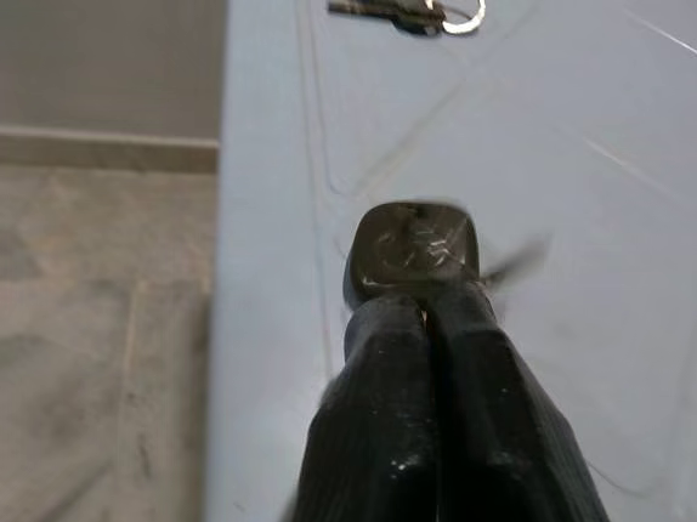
What's the grasp width for the car key at pixel (414, 249)? I need it in cm. Leave out the unit. -> 3.5
Guess how far the car key at pixel (414, 249) is from the lens. I need it in cm. Leave out the unit. -> 12.5
